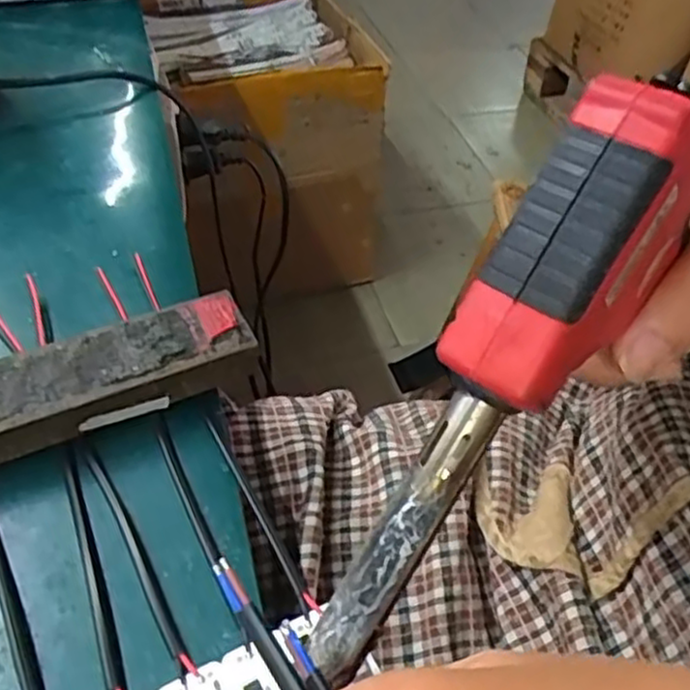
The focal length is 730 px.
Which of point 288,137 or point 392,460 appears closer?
point 392,460

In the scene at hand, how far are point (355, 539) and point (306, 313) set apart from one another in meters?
1.083

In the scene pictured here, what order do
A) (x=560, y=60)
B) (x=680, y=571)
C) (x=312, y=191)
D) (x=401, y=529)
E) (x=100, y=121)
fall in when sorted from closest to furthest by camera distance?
(x=401, y=529), (x=680, y=571), (x=100, y=121), (x=312, y=191), (x=560, y=60)

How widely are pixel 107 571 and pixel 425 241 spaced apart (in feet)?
4.573

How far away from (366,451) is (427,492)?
0.160m

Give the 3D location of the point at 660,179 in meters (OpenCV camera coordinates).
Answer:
(0.072, -0.038, 0.164)

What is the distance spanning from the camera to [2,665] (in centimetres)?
21.2

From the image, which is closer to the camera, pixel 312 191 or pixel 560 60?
pixel 312 191

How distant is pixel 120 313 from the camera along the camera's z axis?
0.323 m

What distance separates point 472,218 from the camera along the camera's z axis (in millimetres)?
1688

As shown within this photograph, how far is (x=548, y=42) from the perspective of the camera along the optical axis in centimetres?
185.9

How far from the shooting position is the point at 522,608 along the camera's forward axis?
292 mm

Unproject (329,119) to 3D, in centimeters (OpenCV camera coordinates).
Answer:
(-2.5, -35.9, 116.3)

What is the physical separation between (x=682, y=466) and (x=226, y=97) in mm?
977

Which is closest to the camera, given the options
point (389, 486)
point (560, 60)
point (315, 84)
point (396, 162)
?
point (389, 486)

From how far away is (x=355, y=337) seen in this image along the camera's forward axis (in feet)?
4.363

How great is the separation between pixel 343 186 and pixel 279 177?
0.723m

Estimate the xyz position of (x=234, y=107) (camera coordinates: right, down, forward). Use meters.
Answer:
(-0.163, -0.351, 1.085)

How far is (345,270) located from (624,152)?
1.269 m

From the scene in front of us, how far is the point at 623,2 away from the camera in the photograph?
5.271ft

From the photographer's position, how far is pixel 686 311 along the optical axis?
20.7 centimetres

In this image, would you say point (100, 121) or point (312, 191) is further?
point (312, 191)

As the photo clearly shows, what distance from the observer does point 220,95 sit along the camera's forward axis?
1095 mm
